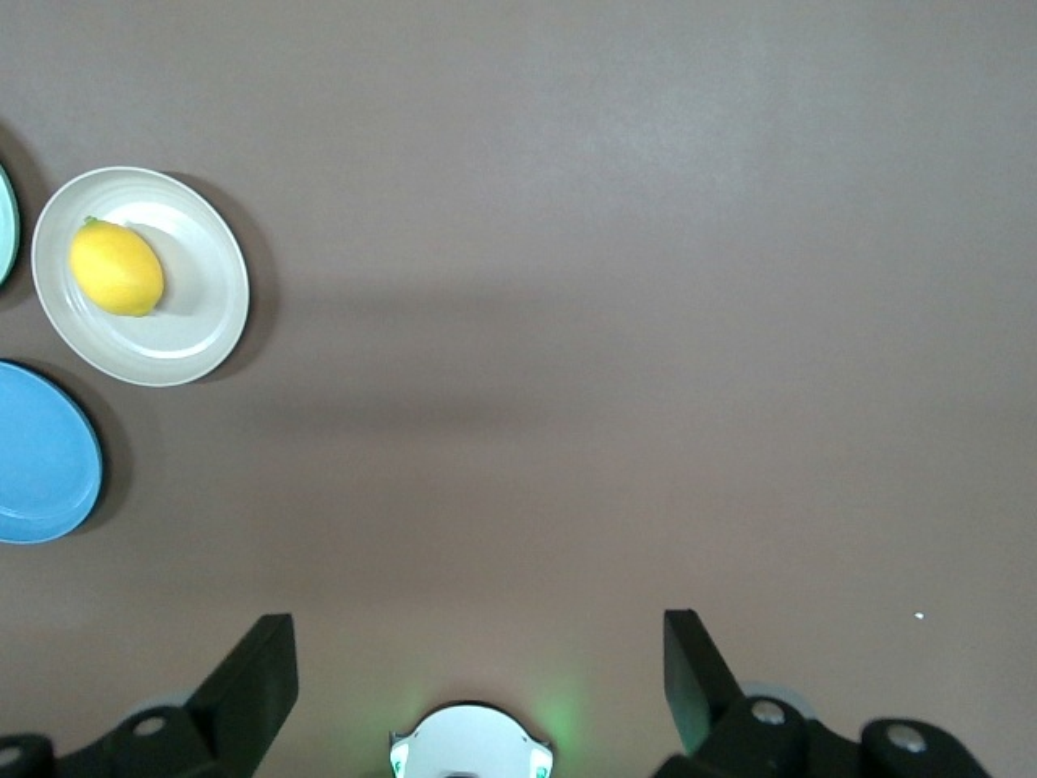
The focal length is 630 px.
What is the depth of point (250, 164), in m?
0.554
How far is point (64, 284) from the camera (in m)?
0.580
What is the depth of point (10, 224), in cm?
56.6
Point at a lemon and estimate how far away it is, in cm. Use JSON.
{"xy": [119, 268], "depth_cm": 53.0}
